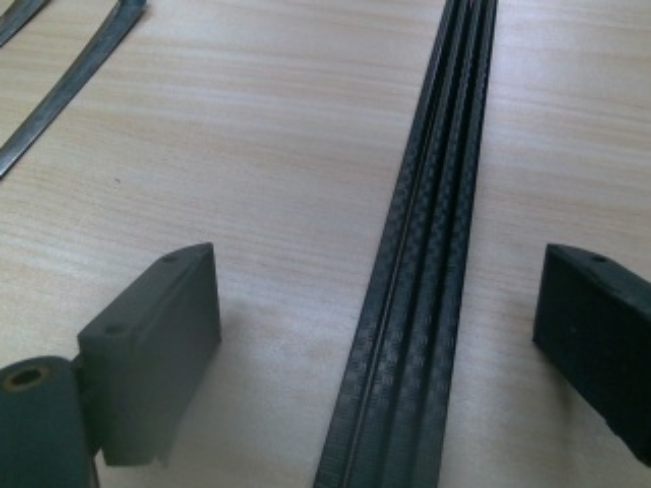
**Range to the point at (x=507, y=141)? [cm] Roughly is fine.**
13 cm

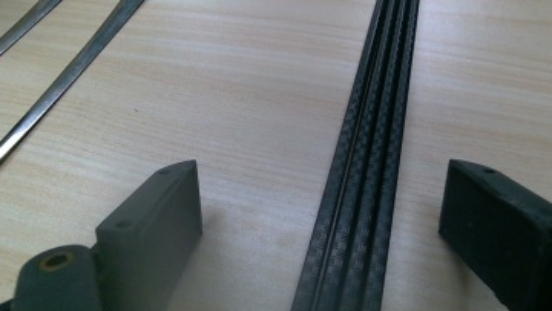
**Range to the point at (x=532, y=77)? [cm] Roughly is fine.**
13 cm

